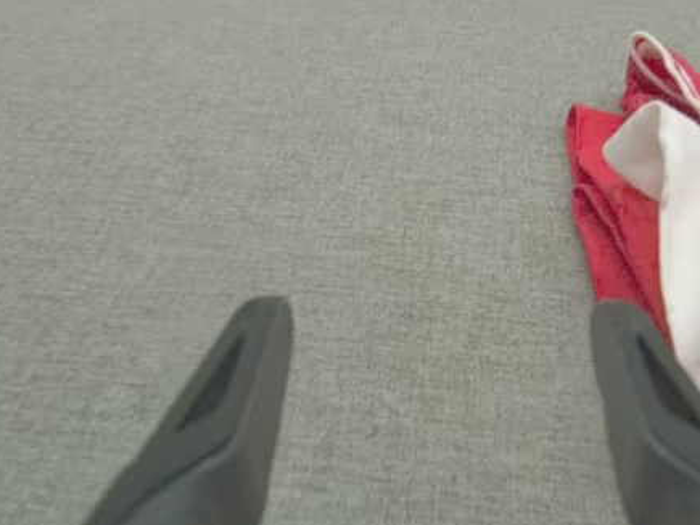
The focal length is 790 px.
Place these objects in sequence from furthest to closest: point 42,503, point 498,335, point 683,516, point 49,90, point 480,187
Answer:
point 49,90
point 480,187
point 498,335
point 42,503
point 683,516

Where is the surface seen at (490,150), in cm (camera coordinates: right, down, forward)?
(4.5, -3.6, 25.3)

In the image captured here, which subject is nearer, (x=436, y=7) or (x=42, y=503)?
(x=42, y=503)

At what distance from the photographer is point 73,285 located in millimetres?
215

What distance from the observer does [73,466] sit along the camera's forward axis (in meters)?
0.175

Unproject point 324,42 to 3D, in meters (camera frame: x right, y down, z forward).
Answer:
(-0.009, -0.088, 0.323)

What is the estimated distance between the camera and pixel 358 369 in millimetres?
188

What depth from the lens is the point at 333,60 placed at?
309 millimetres

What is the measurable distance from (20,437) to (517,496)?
0.108m

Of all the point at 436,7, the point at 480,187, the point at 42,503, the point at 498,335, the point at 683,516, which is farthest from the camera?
the point at 436,7

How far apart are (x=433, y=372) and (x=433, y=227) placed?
5.3cm

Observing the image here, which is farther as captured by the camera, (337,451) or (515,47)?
(515,47)

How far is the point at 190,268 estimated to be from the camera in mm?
218

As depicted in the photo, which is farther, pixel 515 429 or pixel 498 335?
pixel 498 335

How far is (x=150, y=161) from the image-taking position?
25.7 cm

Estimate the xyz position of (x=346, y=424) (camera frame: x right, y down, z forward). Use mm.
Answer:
(0, 36, 177)

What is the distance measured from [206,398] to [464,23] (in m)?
0.281

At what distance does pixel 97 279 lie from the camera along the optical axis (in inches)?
8.53

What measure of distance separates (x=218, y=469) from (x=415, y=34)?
0.911ft

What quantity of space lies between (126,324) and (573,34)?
0.222m

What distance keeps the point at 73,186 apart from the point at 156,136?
33 millimetres

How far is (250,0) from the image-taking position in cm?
36.5

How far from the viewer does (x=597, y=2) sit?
0.354 m
